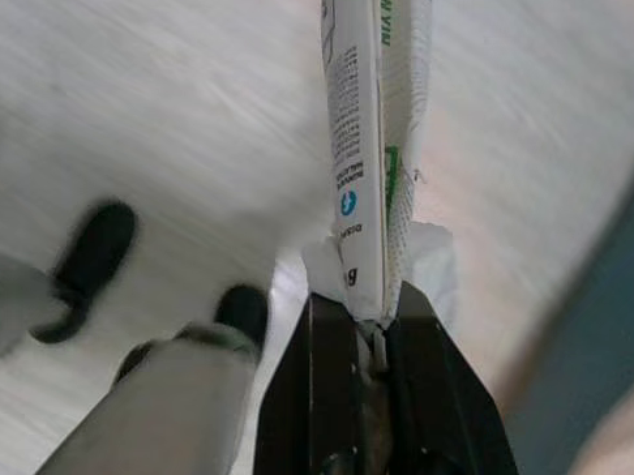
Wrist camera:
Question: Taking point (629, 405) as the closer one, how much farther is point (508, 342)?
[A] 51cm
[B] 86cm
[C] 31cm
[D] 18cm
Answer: D

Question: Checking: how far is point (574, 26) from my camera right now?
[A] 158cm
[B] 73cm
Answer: B

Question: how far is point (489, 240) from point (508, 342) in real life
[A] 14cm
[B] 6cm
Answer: A

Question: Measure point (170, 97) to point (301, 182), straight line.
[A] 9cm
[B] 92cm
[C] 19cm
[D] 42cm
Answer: C

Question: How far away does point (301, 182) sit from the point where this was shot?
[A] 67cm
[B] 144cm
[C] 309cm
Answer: A

